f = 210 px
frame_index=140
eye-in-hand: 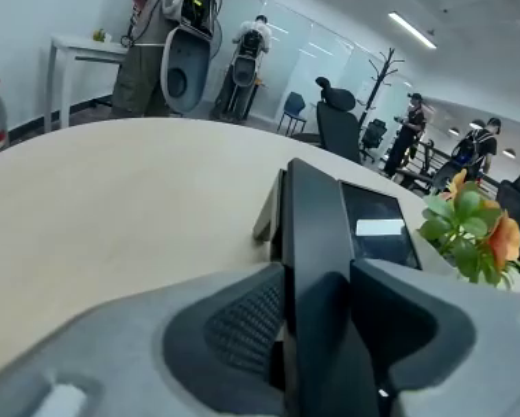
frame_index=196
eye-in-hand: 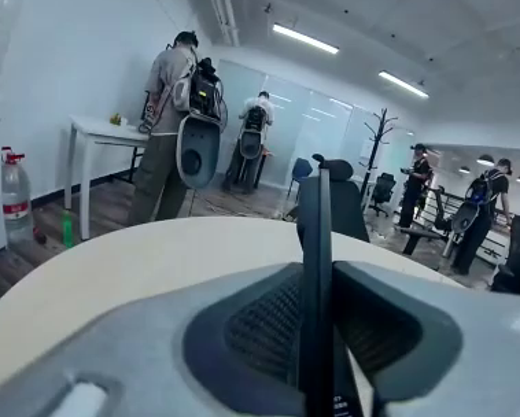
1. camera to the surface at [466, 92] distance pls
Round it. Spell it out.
Two hundred seventy-four centimetres
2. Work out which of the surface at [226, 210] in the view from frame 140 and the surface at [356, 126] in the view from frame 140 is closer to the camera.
The surface at [226, 210] in the view from frame 140
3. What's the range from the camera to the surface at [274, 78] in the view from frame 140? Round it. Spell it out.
Three hundred seventy-two centimetres
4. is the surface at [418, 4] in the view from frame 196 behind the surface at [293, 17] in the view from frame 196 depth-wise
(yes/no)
No
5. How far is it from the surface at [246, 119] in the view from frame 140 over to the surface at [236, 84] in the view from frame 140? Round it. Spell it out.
One hundred twelve centimetres
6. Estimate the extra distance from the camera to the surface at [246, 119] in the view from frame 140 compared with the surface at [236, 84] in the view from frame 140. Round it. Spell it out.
One hundred eleven centimetres
